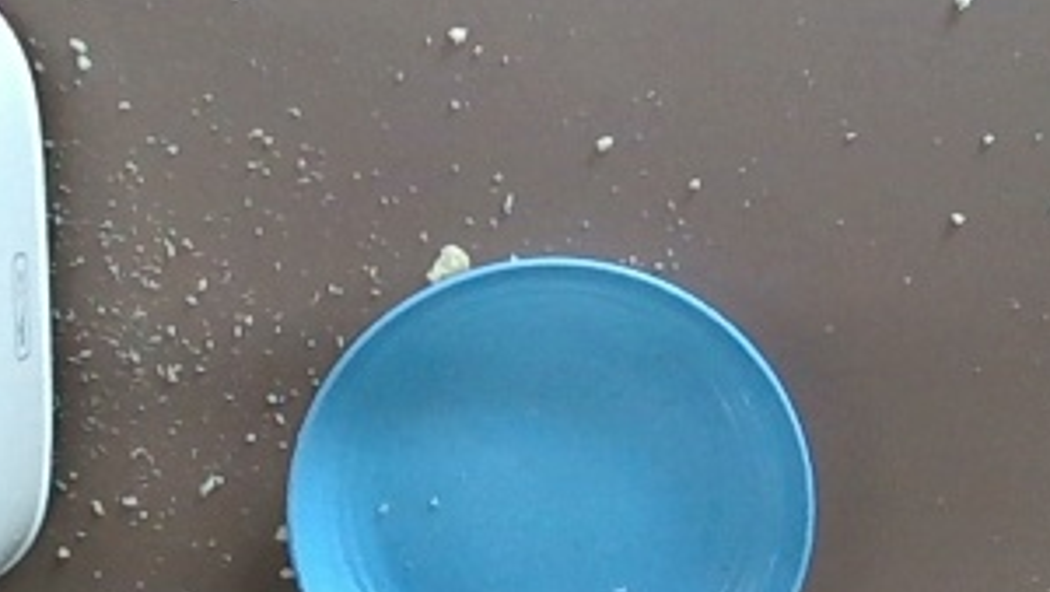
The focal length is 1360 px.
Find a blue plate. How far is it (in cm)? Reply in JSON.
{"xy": [547, 481], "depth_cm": 52.6}
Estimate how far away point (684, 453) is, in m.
0.520
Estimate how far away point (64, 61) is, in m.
0.494
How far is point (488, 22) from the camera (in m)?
0.493
